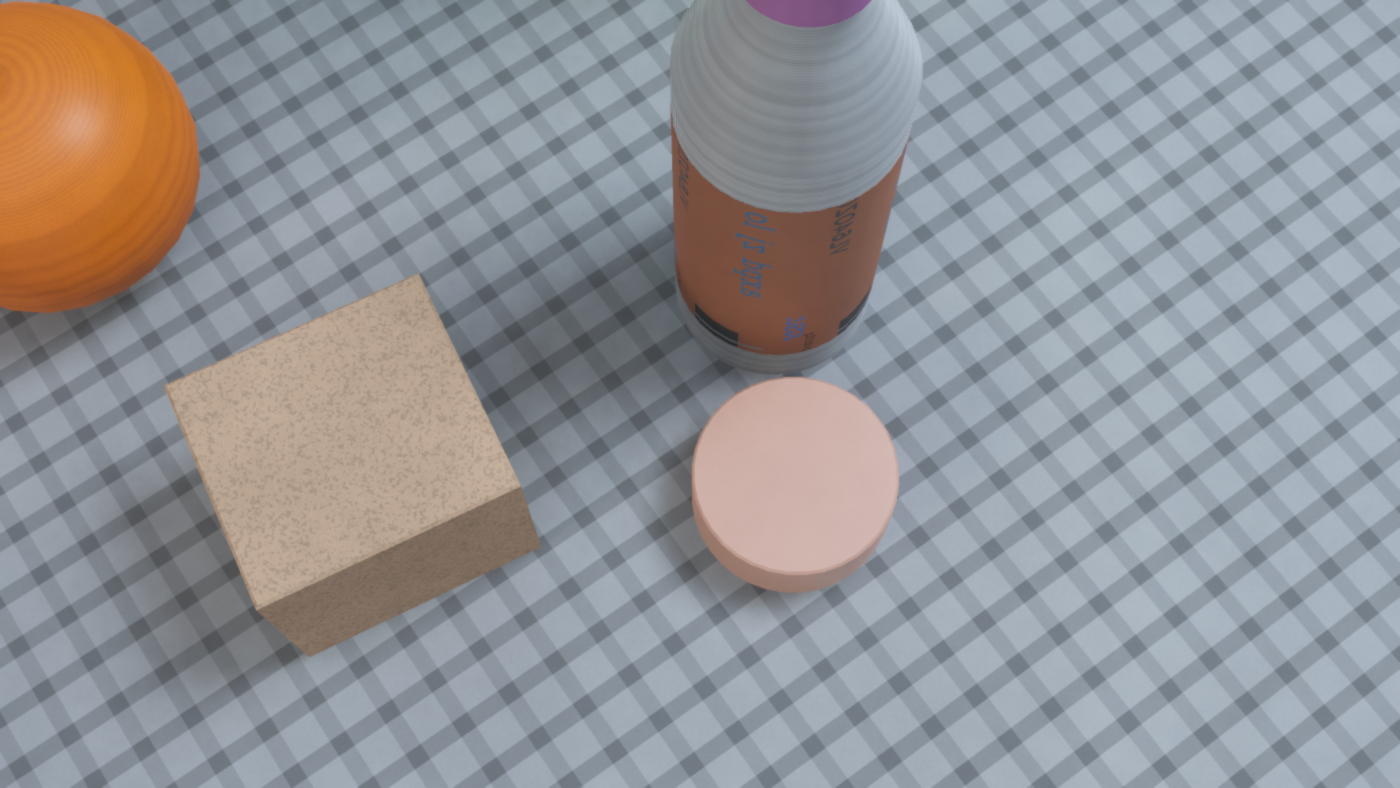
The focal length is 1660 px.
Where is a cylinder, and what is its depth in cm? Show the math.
Pixel: (793, 484)
Endpoints: (795, 377), (795, 592)
Span in pixels = 592 − 377 = 215 px
Actual span ≈ 5.5 cm
Distance from the camera = focal length × actual span ÷ span in pixels = 1660 × 5.5 ÷ 215 = 42.5 cm
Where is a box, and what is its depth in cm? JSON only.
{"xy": [353, 467], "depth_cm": 38.3}
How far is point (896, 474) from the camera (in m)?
0.421
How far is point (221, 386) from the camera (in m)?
0.390
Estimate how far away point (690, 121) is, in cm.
34.7
